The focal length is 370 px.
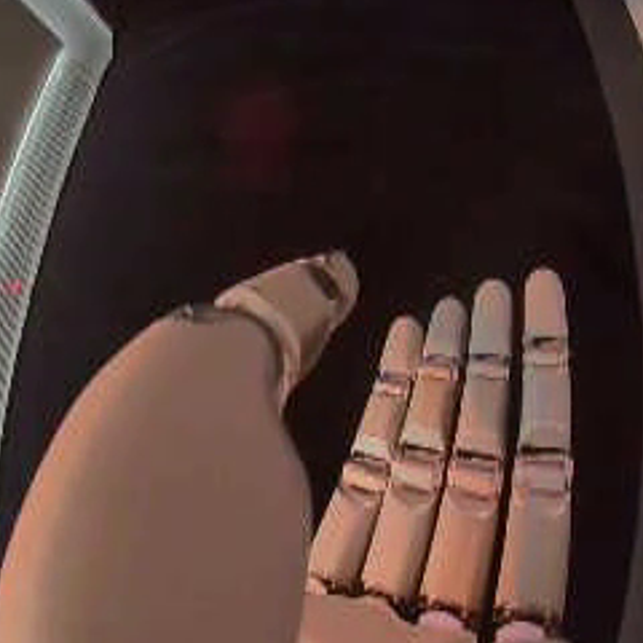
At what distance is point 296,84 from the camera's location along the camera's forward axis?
0.892 meters

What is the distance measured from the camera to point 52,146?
1.231 m

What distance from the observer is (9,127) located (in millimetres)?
1073

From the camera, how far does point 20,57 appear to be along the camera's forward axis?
1.072 metres

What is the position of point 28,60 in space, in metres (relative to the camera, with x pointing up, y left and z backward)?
(0.956, 1.207, -1.111)

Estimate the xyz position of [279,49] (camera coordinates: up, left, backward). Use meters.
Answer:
(0.631, 0.105, -0.954)

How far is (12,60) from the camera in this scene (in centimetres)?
104.0

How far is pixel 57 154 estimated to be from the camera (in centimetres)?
125.0

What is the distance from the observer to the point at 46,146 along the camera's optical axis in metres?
1.215

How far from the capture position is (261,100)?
0.923 metres

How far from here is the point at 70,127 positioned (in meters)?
1.299
